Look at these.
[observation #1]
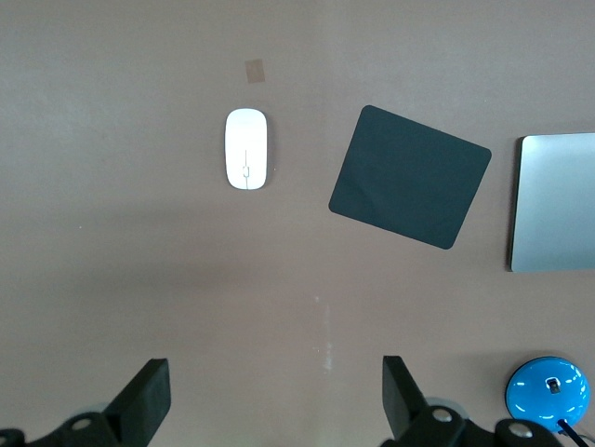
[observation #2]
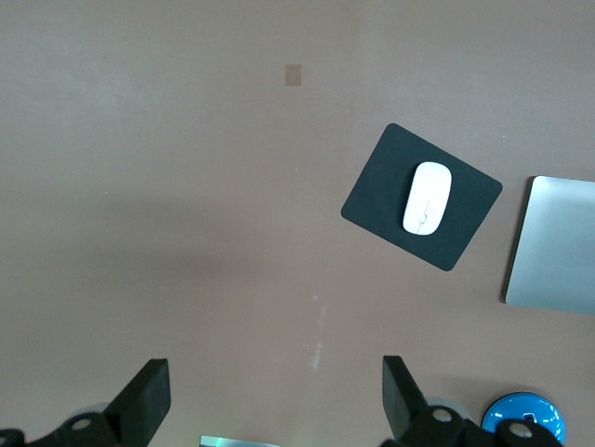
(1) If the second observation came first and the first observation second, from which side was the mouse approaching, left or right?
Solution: Right
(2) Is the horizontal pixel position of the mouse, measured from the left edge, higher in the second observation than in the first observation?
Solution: Yes
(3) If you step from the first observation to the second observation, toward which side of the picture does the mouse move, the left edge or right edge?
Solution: Right edge
